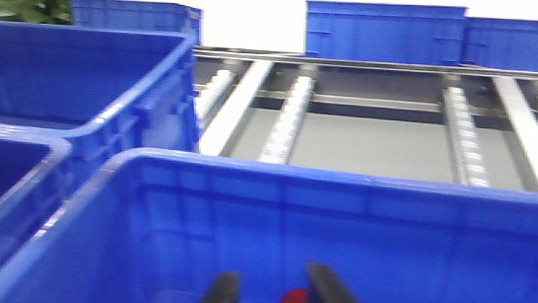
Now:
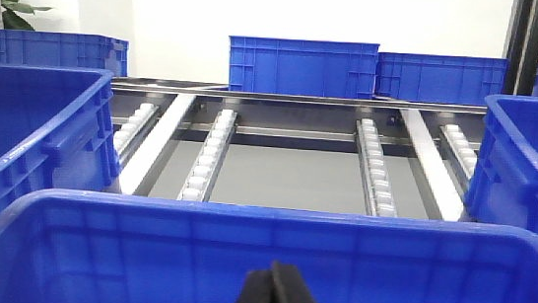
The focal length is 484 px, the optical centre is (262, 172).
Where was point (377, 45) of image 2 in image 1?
[464, 9]
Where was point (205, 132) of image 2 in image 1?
[282, 100]
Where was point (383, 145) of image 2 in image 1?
[474, 116]
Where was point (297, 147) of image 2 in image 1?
[376, 117]
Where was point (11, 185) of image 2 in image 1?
[105, 143]
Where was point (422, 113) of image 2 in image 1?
[517, 81]
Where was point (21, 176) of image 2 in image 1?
[114, 135]
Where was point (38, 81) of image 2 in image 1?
[126, 45]
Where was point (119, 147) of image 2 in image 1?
[199, 113]
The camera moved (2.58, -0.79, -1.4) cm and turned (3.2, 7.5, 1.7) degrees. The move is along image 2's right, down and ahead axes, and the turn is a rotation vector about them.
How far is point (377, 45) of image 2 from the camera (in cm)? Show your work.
In image 1: (464, 9)
Lens distortion: small
With the camera's turn undone = (464, 9) rotated by (-3.2, -7.5, -1.7) degrees = (386, 40)
Shift in x = 386 − 377 = 9 px, too small to triangulate
Depth ≈ 138.5 cm
